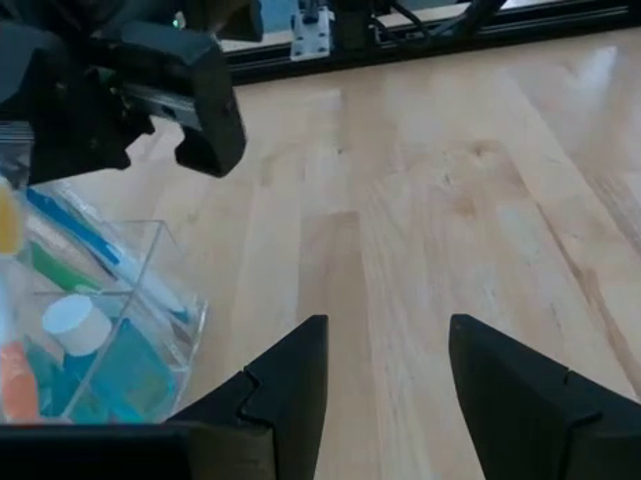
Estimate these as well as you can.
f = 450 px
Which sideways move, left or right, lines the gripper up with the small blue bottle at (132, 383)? left
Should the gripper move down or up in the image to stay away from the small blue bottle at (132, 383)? up
